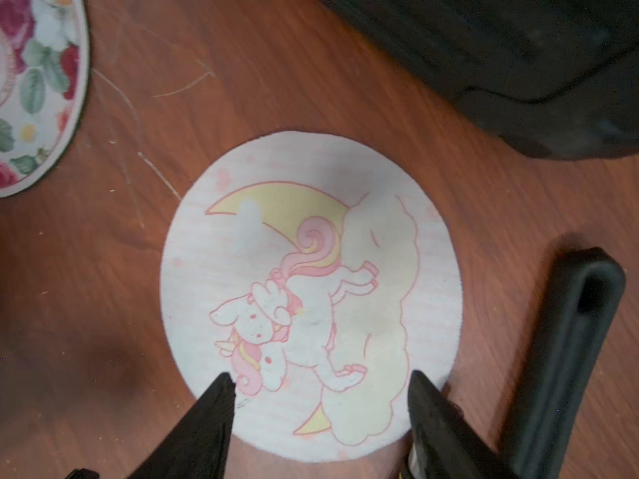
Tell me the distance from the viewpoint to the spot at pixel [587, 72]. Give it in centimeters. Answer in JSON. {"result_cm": 6.1}
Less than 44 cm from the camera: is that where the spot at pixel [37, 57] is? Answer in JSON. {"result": true}
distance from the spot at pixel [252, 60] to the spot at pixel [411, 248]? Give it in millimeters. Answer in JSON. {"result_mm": 130}
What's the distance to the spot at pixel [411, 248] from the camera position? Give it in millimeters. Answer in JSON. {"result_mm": 141}
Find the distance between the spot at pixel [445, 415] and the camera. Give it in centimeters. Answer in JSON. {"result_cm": 6.8}
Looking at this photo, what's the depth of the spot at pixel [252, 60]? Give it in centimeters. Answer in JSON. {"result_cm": 14.9}
